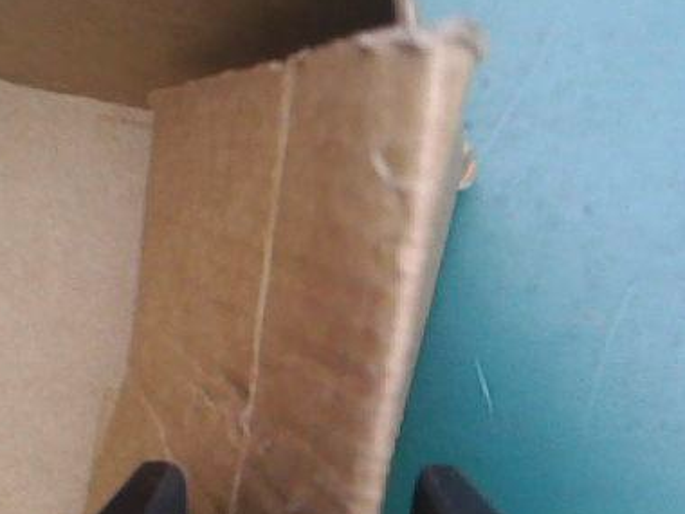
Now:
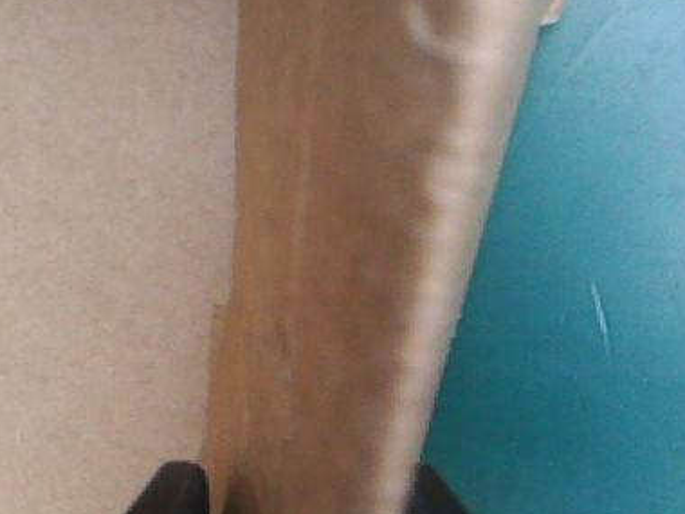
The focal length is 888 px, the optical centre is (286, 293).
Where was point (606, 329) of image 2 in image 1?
[486, 395]
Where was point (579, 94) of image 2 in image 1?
[454, 220]
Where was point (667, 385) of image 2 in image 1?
[535, 437]
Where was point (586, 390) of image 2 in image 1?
[475, 445]
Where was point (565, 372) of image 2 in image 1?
[457, 431]
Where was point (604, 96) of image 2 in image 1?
[472, 221]
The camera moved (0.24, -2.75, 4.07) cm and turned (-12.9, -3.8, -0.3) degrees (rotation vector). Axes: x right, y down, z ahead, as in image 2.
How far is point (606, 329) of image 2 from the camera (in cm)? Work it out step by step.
Same point in image 1: (486, 395)
Lens distortion: small
With the camera's turn undone = (486, 395) rotated by (12.9, 3.8, 0.3) degrees = (549, 195)
Shift in y = 195 - 329 = -134 px
Pixels from centre = 195 - 293 = -98 px
Depth = (focal length * move down - pixels from centre * move ahead) / shift = (888 * (-2.75) - (-98) * 4.07) / (-134) = (-2442 - (-398.86)) / (-134) = -2043.14 / (-134) = 15.2 cm
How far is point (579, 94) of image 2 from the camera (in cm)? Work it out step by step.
Same point in image 1: (454, 220)
Lens distortion: small
With the camera's turn undone = (454, 220) rotated by (12.9, 3.8, 0.3) degrees = (526, 10)
Shift in y = 10 - 94 = -84 px
Pixels from centre = 10 - 293 = -283 px
Depth = (focal length * move down - pixels from centre * move ahead) / shift = (888 * (-2.75) - (-283) * 4.07) / (-84) = (-2442 - (-1151.81)) / (-84) = -1290.19 / (-84) = 15.4 cm
